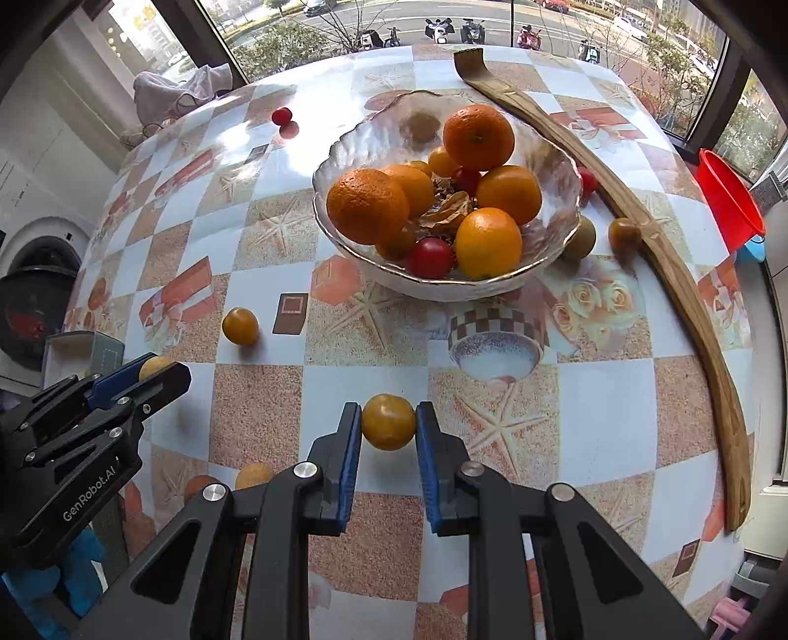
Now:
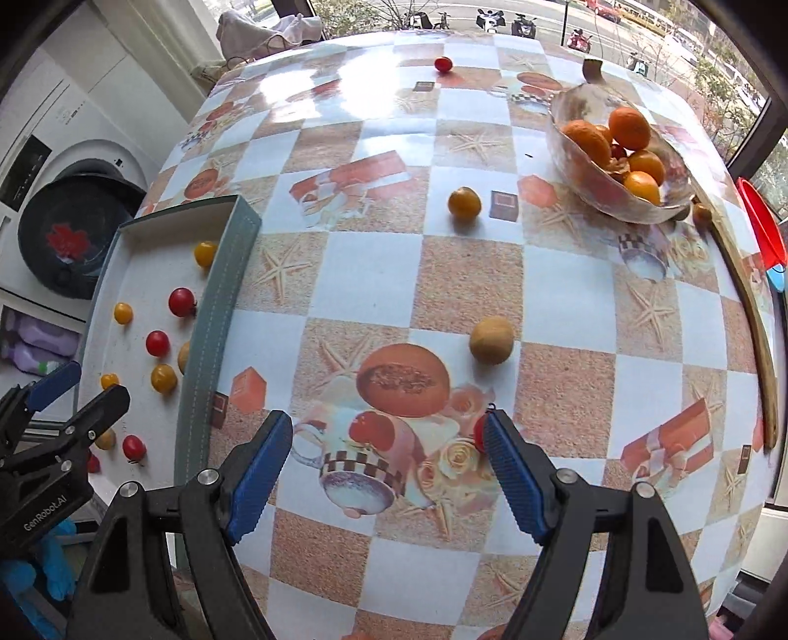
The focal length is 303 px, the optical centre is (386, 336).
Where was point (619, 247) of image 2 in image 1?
[449, 339]
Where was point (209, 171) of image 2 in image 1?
[101, 281]
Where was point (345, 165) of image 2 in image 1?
[172, 281]
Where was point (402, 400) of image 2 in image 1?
hidden
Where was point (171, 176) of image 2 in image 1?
[82, 281]
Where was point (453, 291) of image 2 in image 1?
[236, 427]
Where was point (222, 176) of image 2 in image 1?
[107, 289]
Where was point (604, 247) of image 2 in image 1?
[421, 345]
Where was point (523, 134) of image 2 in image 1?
hidden
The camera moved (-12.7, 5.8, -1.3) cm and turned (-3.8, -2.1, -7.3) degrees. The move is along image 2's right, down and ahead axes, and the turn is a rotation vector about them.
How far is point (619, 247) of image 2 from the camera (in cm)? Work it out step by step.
In image 1: (449, 339)
Lens distortion: too large to triangulate
Estimated depth ~ 15.9 cm
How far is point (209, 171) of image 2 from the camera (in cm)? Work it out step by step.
In image 1: (101, 281)
Lens distortion: too large to triangulate
Estimated depth ~ 25.9 cm
